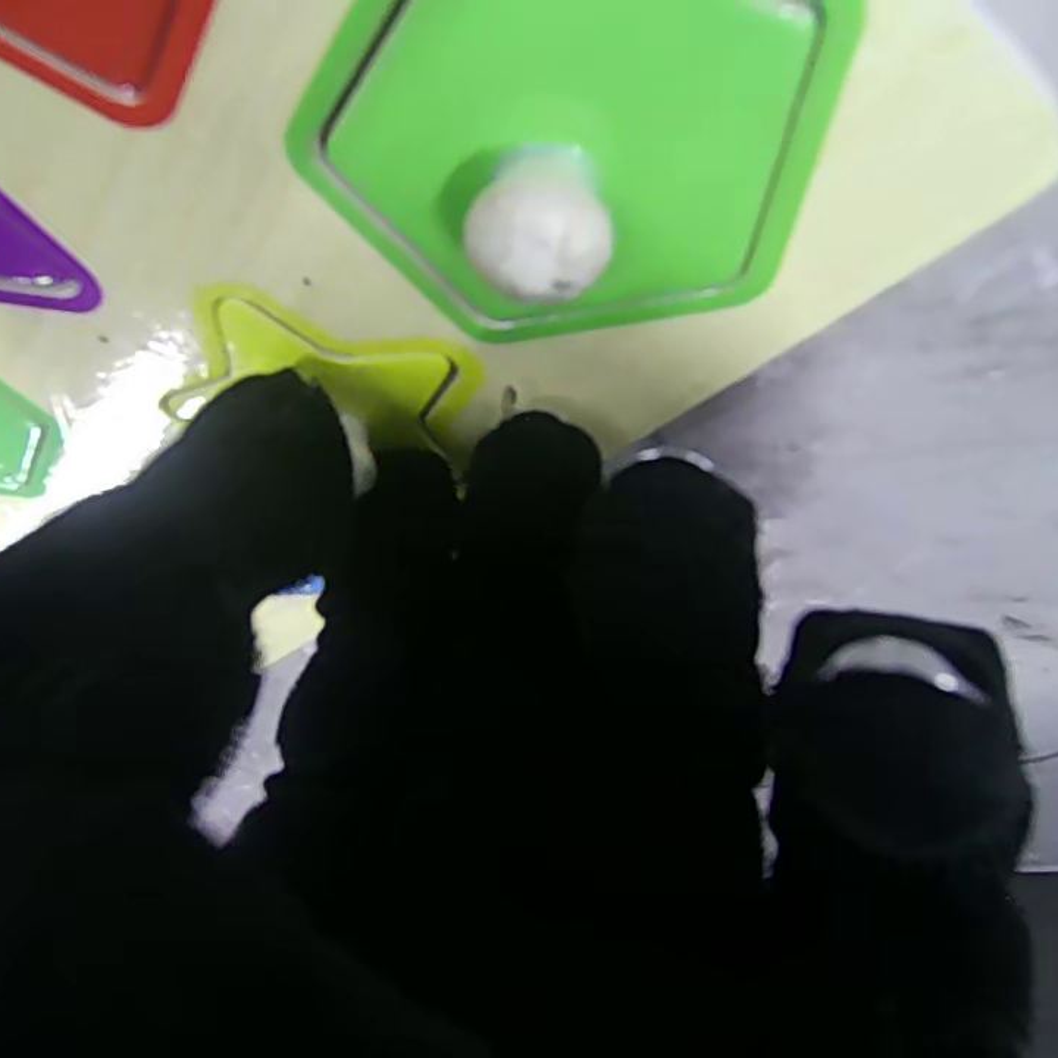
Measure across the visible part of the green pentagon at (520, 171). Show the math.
Real span ≈ 4.9 cm
Endpoints: (297, 171), (811, 171)
Span in pixels = 811 − 297 = 514 px
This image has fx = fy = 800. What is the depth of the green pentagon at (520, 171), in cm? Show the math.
Depth = focal length × real span / span in pixels = 800 × 4.9 / 514 = 7.6 cm
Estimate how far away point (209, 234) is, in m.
0.090
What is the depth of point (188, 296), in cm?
9.9
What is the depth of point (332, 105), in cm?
7.4
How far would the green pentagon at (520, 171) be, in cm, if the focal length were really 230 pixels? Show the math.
Depth = focal length × real span / span in pixels = 230 × 4.9 / 514 = 2.2 cm
